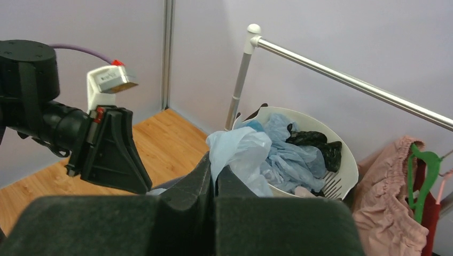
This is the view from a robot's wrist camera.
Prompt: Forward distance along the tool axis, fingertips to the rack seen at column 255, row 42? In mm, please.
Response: Roughly 388 millimetres.

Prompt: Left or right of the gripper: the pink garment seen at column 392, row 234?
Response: Right.

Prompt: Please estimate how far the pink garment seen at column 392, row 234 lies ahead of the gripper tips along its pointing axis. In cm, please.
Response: Roughly 3.1 centimetres.

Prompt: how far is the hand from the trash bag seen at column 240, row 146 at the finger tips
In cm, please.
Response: Roughly 2.8 centimetres.

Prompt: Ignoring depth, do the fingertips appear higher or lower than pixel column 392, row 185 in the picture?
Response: Higher.

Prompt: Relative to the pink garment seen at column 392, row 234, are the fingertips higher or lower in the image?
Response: Higher.

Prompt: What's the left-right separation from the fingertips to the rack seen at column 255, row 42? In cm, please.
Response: 7.3 centimetres right.

